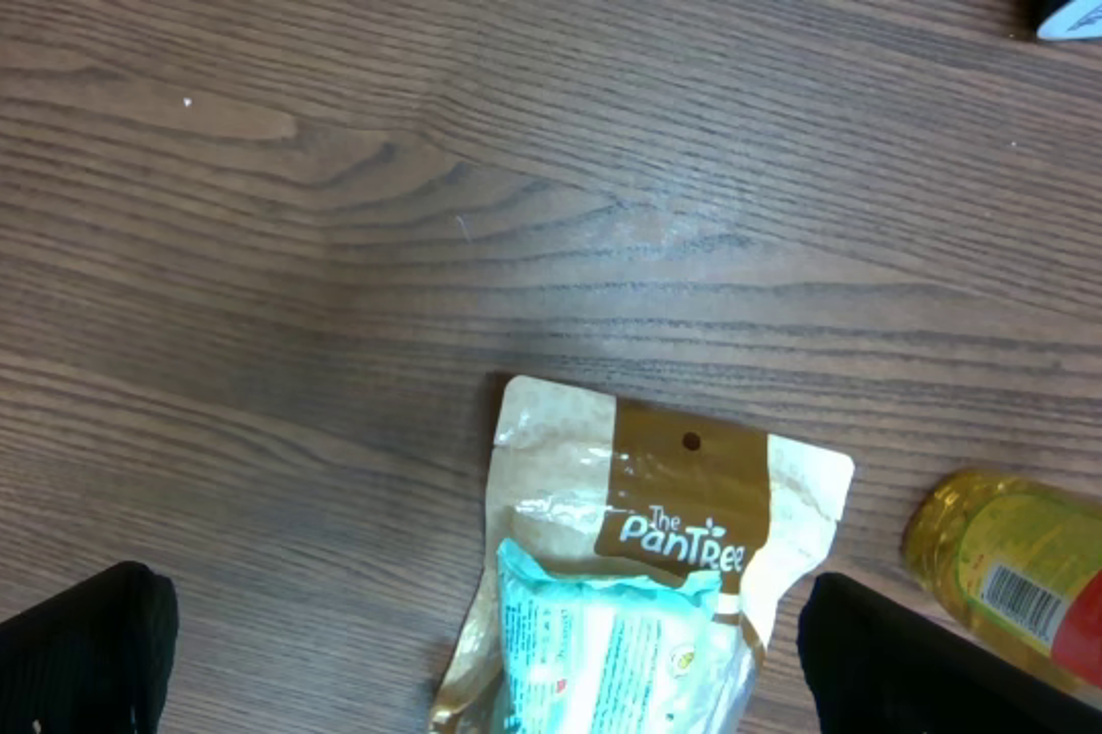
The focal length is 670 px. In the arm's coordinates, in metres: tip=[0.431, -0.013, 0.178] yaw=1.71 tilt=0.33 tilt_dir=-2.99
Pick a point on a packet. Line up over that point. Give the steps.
Packet: at (637, 490)
Where the gripper would land: (478, 396)
Gap right in the image ≈ 0.059 m
Gap up in the image ≈ -0.028 m
Image right, in the arm's axes = (cos(yaw), sin(yaw)) = (cos(1.71), sin(1.71)) = (-0.139, 0.990)
Image up, in the arm's axes = (-sin(yaw), cos(yaw)) = (-0.990, -0.139)
Move = gap right × image right + gap up × image up = 0.059 × (-0.139, 0.990) + (-0.028) × (-0.990, -0.139) = (0.020, 0.062) m
Goal = tip + move = (0.431, -0.013) + (0.020, 0.062) = (0.451, 0.049) m
Length of the move = √(0.020² + 0.062²) = 0.065 m
Lined up before moving (within 0.02 m)? 0.065 ≥ 0.02, so no
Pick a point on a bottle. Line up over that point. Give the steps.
Bottle: at (1015, 547)
Where the gripper would land: (478, 396)
Gap right in the image ≈ 0.190 m
Gap up in the image ≈ -0.044 m
Image right, in the arm's axes = (cos(yaw), sin(yaw)) = (cos(1.71), sin(1.71)) = (-0.139, 0.990)
Image up, in the arm's axes = (-sin(yaw), cos(yaw)) = (-0.990, -0.139)
Move = gap right × image right + gap up × image up = 0.190 × (-0.139, 0.990) + (-0.044) × (-0.990, -0.139) = (0.017, 0.194) m
Goal = tip + move = (0.431, -0.013) + (0.017, 0.194) = (0.448, 0.181) m
Length of the move = √(0.017² + 0.194²) = 0.195 m
Lined up before moving (within 0.02 m)? 0.195 ≥ 0.02, so no
